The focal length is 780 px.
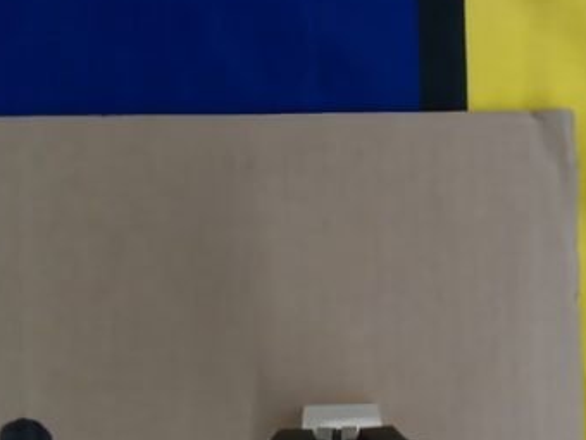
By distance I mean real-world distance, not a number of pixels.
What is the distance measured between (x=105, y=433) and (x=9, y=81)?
15.2cm

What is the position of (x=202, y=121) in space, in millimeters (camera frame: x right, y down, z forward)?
(-38, -41, 331)

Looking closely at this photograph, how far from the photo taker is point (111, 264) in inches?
12.98

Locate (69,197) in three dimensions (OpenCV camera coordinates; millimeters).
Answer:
(-92, -9, 331)

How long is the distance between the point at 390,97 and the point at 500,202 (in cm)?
6.5

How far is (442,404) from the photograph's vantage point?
323 mm

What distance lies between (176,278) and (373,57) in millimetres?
125

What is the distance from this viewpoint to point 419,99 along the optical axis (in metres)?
0.33

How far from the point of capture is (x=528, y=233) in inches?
12.75

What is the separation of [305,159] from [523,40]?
0.346 feet

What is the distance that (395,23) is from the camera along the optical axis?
33.1cm

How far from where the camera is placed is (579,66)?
327mm

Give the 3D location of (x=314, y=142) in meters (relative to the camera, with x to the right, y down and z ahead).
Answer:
(0.009, -0.033, 0.328)

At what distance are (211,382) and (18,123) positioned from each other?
0.13 meters

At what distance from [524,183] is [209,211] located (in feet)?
0.44

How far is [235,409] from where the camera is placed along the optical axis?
0.33 m

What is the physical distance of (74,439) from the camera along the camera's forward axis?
328 millimetres

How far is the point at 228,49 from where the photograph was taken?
334 millimetres
